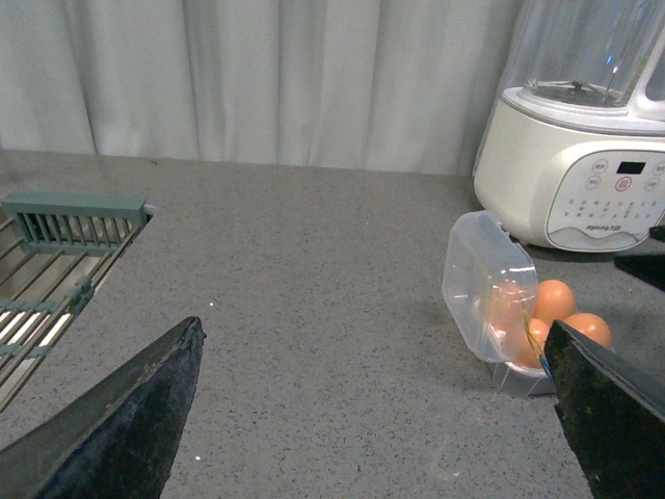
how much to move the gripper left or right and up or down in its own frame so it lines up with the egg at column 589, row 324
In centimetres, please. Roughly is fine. 20 right; 15 down
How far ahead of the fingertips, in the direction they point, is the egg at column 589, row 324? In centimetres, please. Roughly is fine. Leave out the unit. 18
